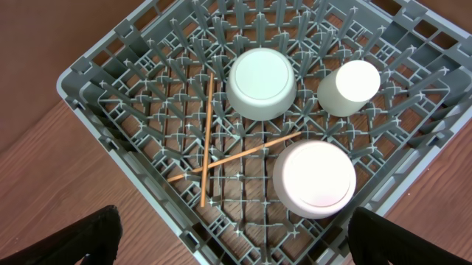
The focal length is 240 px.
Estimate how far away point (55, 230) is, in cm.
43.7
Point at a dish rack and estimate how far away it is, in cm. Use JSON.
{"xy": [131, 87], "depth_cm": 46.6}
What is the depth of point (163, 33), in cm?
46.6
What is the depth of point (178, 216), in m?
0.340
